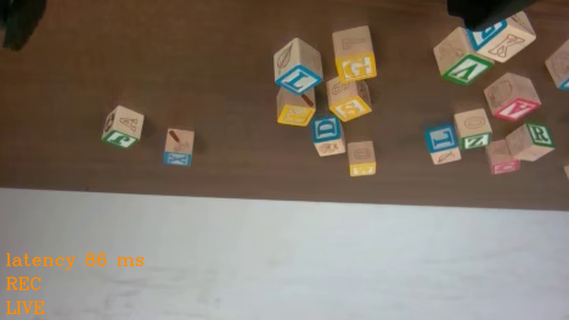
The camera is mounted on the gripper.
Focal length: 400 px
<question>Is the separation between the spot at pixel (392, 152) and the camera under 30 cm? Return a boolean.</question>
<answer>False</answer>
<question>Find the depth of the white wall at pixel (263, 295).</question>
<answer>It's roughly 56.3 cm from the lens.</answer>
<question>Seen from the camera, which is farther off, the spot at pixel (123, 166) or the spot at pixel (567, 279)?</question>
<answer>The more distant is the spot at pixel (567, 279).</answer>
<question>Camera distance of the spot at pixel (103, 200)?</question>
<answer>Maybe 59.5 cm.</answer>
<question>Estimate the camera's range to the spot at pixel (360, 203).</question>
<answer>It's 65.7 cm away.</answer>
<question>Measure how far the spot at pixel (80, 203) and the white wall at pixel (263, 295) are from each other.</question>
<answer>Roughly 30.7 cm.</answer>
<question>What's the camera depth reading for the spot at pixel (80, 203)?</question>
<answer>Maybe 58.6 cm.</answer>
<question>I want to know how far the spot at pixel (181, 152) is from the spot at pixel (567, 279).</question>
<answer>approx 63.2 cm</answer>
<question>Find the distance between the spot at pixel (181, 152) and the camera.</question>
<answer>44.9 cm or so.</answer>
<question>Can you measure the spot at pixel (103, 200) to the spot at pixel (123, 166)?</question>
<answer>Close to 10.4 cm.</answer>
